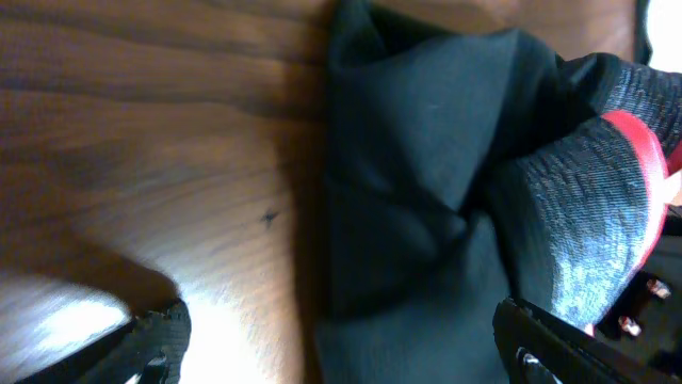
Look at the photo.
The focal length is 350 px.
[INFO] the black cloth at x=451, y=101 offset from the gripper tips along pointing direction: 2 in.
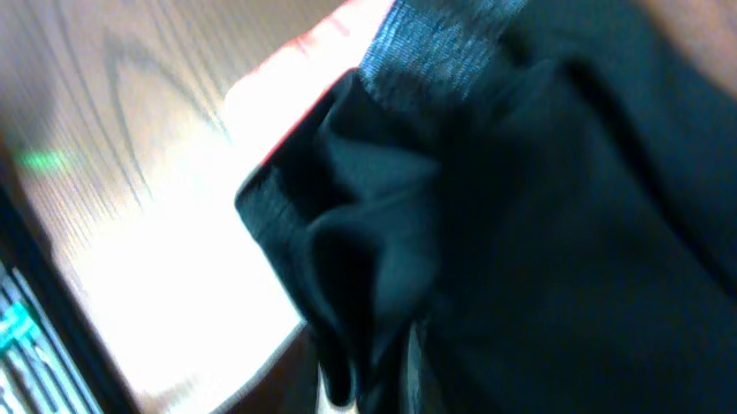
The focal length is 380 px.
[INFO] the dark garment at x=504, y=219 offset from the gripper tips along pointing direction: 3 in.
